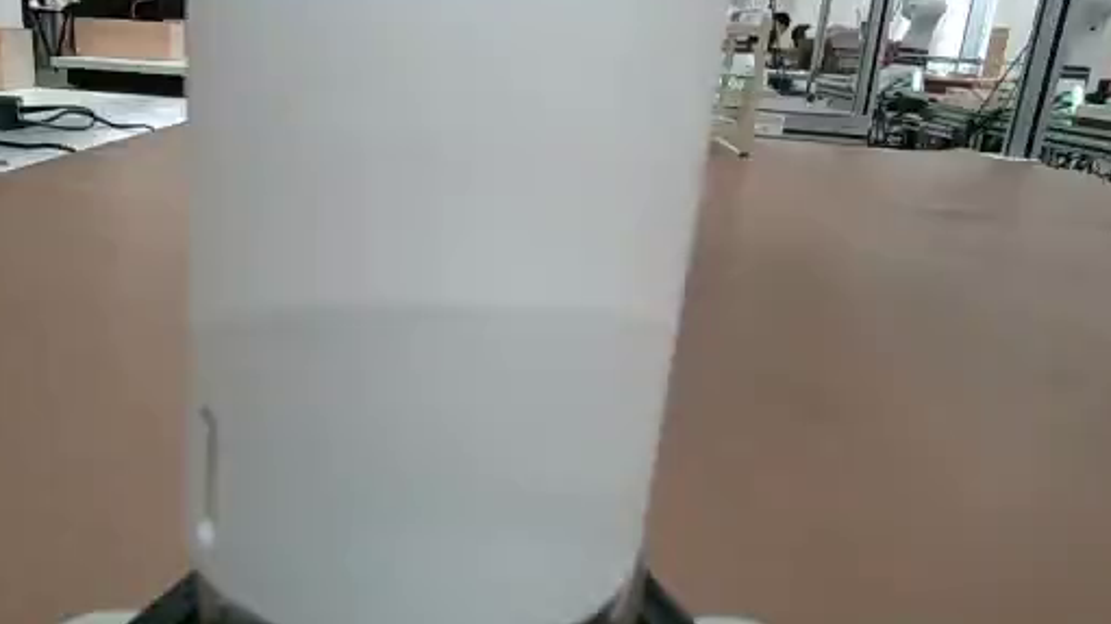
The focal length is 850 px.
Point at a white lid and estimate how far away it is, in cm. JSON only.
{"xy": [435, 179], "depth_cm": 8.1}
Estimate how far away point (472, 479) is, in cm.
9.0
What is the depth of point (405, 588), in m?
0.093
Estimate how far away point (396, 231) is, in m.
0.082
